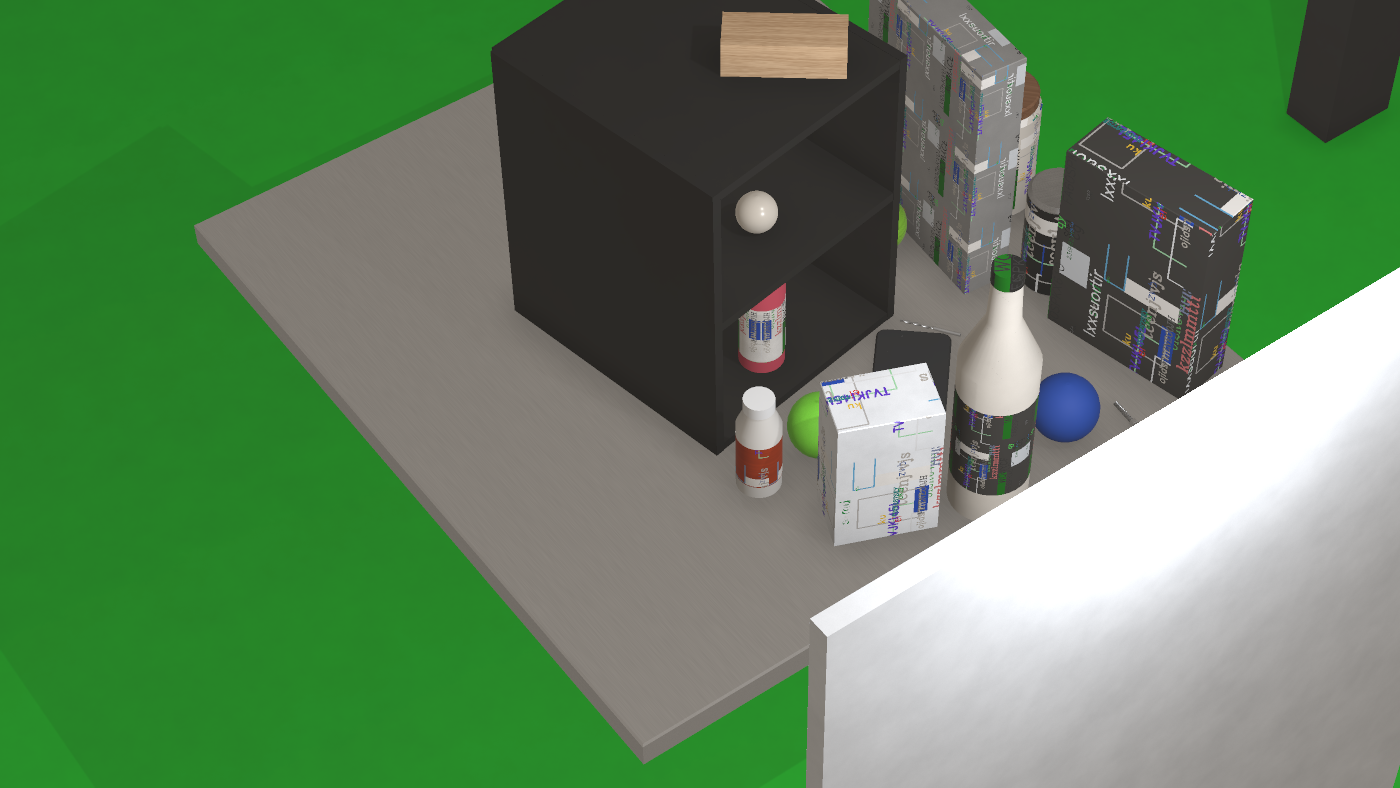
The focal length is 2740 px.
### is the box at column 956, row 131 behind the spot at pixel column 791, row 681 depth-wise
no

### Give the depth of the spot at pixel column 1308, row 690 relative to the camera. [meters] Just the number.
2.52

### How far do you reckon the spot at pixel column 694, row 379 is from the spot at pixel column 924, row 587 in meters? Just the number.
0.65

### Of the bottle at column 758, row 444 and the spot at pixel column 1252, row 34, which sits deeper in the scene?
spot at pixel column 1252, row 34

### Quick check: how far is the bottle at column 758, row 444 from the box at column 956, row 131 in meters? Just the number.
0.37

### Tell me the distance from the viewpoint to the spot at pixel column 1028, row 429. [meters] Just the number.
2.47

